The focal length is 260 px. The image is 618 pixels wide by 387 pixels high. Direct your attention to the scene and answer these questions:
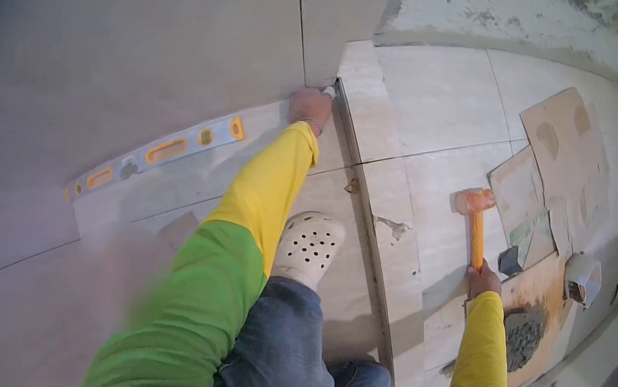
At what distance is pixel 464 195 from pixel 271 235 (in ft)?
1.481

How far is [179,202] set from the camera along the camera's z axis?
551 millimetres

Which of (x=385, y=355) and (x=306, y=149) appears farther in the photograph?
(x=385, y=355)

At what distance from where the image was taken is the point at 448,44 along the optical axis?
0.519m

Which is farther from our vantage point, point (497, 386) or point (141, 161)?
point (141, 161)

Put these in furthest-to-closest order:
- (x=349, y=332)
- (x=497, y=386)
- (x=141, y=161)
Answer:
(x=349, y=332) > (x=141, y=161) > (x=497, y=386)

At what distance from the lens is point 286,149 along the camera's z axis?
0.355 metres

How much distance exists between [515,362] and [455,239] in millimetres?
554

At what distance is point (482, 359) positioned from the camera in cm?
29.4

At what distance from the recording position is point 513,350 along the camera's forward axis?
1.698ft

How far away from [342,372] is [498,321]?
360 millimetres

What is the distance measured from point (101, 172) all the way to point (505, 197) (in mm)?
1056

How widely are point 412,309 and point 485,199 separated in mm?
299

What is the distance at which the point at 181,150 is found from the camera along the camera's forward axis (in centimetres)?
52.8

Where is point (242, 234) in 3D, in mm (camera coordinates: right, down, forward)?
(-64, 39, 245)

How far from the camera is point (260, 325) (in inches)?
8.67

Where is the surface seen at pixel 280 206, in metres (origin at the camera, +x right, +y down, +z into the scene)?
(-0.034, 0.015, 0.307)

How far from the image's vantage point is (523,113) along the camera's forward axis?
1.746ft

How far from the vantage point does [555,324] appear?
0.541m

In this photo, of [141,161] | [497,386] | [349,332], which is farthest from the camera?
[349,332]

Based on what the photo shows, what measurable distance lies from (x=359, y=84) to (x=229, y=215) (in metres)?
0.374

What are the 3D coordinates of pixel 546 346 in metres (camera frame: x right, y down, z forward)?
(0.890, 0.550, 0.539)

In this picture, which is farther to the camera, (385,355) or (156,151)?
(385,355)
